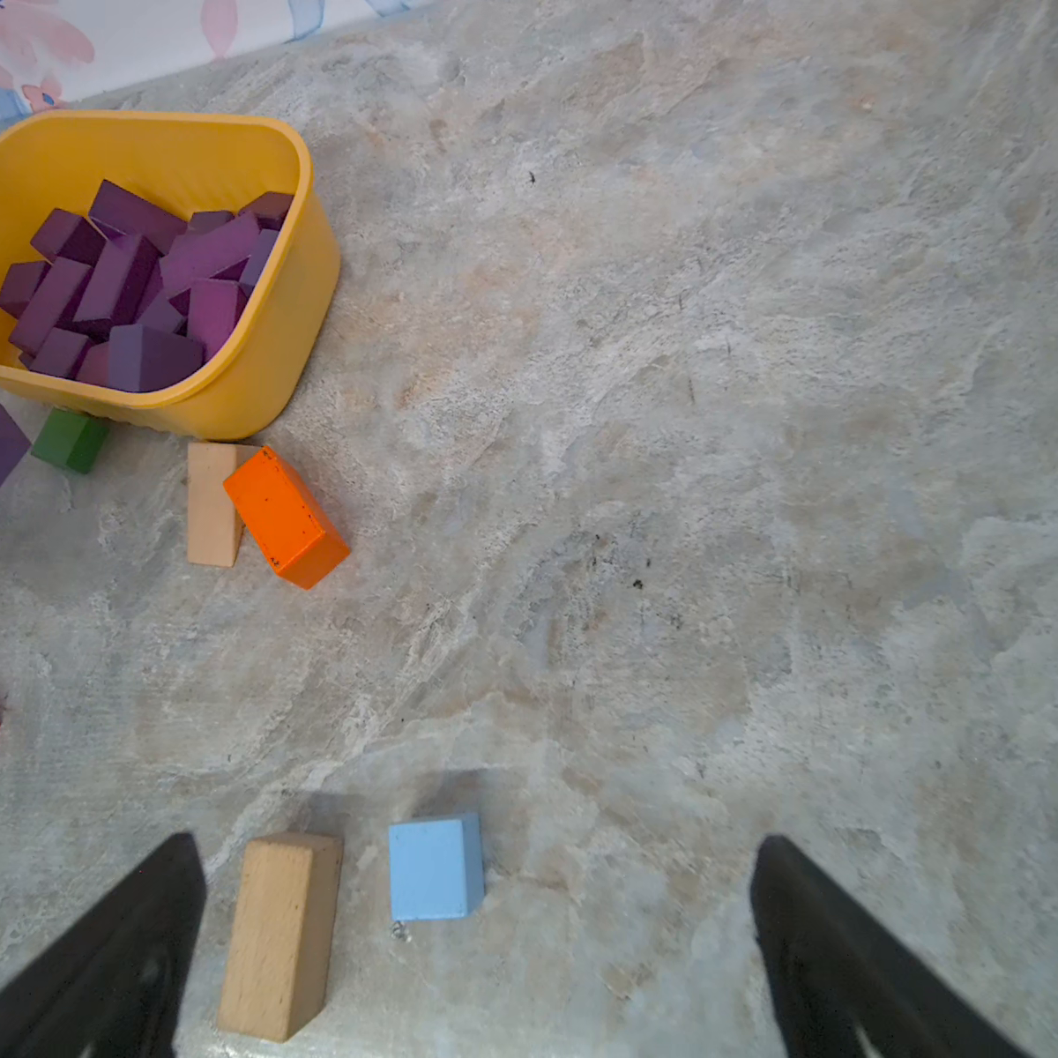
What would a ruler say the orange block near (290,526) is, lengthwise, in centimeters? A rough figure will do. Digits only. 7
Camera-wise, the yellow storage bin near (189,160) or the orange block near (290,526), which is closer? orange block
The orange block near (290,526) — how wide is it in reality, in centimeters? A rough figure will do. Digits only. 4
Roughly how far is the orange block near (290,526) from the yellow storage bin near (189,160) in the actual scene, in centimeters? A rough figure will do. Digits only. 24
